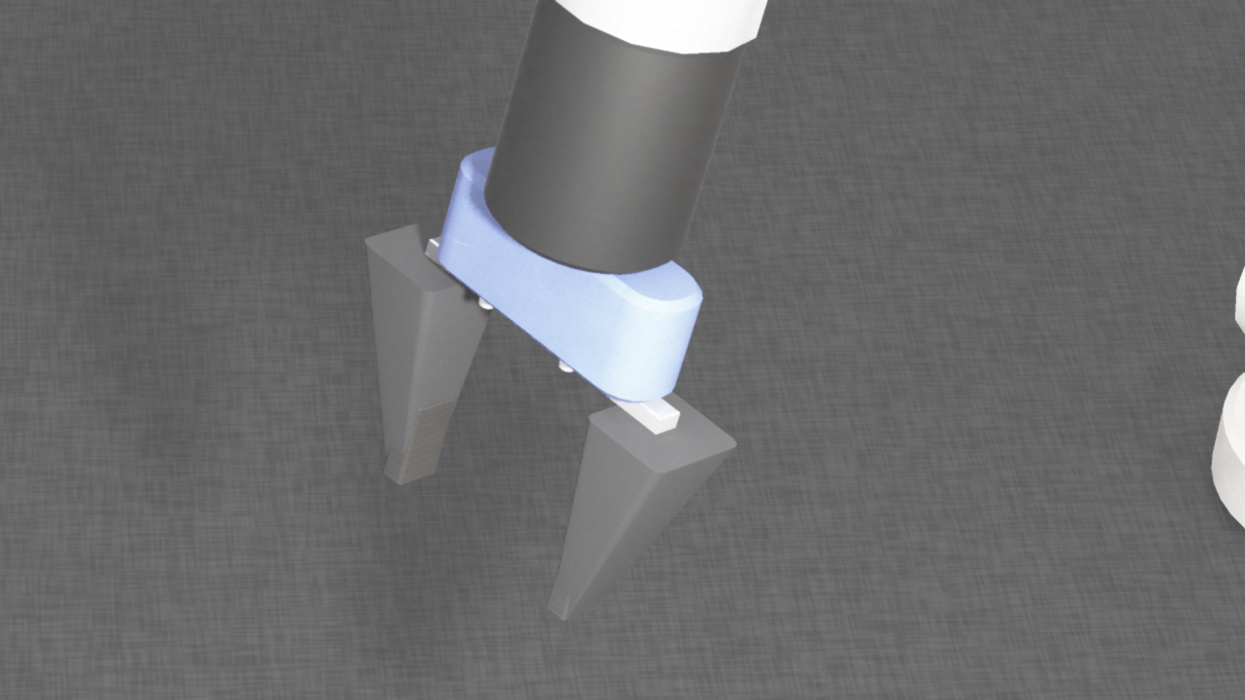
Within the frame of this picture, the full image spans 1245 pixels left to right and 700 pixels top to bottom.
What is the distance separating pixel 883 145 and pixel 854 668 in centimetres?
33.8

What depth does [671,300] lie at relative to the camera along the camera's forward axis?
1.17 m

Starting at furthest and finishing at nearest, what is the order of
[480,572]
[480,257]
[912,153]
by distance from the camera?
[912,153] > [480,572] > [480,257]

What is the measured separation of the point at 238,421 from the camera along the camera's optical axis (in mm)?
1695

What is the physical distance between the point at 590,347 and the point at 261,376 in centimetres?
55.1

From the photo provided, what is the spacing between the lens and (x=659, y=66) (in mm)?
1136

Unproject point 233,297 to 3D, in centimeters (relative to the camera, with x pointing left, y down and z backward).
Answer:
(16.1, -2.2, -175.5)

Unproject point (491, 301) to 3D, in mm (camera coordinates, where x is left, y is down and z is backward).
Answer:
(37, -14, -1209)

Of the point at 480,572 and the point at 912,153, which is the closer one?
the point at 480,572

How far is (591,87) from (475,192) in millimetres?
75

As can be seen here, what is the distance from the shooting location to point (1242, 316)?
5.462ft

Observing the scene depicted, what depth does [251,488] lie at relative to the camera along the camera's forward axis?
1665mm

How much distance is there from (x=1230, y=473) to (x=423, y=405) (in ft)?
1.76

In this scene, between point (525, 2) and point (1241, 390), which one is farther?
point (525, 2)

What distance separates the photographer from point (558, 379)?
173.3 centimetres

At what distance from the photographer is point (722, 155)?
1.86 m

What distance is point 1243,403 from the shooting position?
1703 mm

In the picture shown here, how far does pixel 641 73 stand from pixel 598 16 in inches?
0.79

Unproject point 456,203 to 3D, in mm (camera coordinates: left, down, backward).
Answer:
(47, -42, -1210)

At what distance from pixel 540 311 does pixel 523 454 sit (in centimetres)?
50.2

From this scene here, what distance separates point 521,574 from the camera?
1640 mm

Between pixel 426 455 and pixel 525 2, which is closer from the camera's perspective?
pixel 426 455

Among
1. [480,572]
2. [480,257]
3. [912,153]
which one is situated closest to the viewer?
[480,257]
